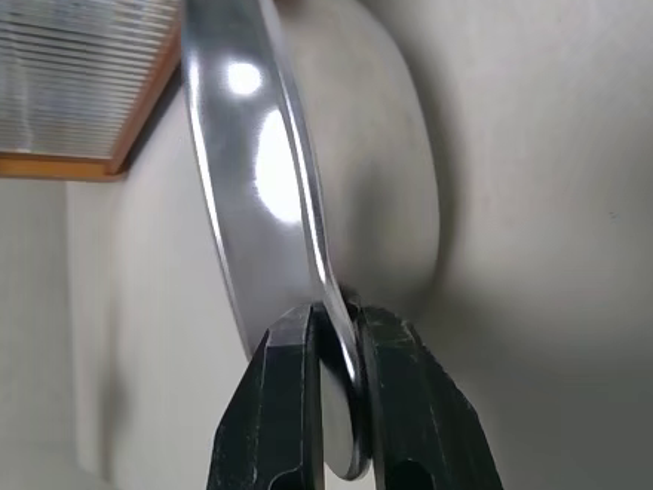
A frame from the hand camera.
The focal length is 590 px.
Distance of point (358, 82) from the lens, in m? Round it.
roughly 0.11 m
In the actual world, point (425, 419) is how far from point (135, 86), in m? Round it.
roughly 0.32 m
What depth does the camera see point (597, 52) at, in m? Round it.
roughly 0.12 m
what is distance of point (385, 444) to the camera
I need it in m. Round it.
roughly 0.07 m
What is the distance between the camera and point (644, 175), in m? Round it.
roughly 0.11 m
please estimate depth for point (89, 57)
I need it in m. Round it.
roughly 0.31 m
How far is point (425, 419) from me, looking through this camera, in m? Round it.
roughly 0.07 m
